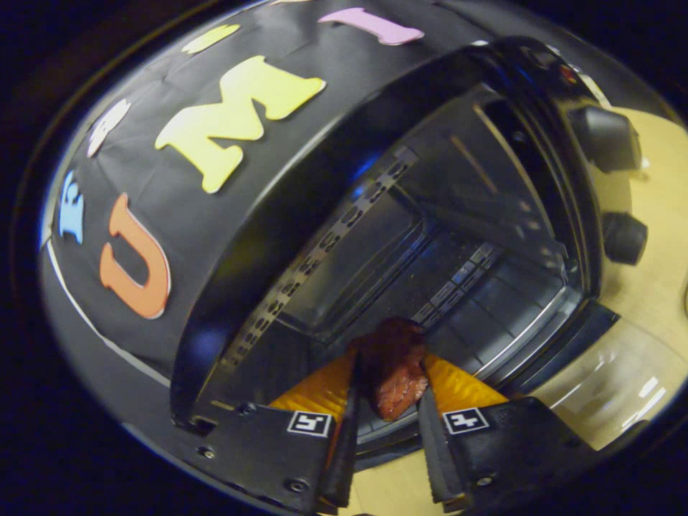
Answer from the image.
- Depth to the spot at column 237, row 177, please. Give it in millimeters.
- 434 millimeters
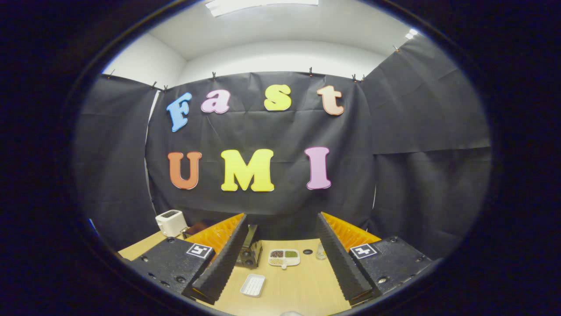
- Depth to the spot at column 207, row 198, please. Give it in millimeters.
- 852 millimeters
